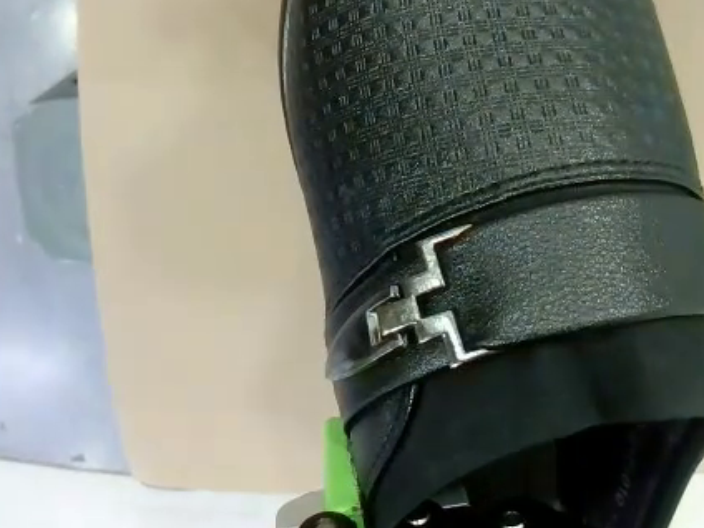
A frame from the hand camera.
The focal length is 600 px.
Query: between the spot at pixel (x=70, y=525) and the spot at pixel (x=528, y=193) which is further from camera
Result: spot at pixel (x=70, y=525)
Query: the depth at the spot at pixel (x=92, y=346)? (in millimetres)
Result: 1463
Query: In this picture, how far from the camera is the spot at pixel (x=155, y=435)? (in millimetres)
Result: 427
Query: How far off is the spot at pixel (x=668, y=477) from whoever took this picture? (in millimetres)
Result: 111
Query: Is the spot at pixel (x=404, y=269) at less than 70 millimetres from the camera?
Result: No.
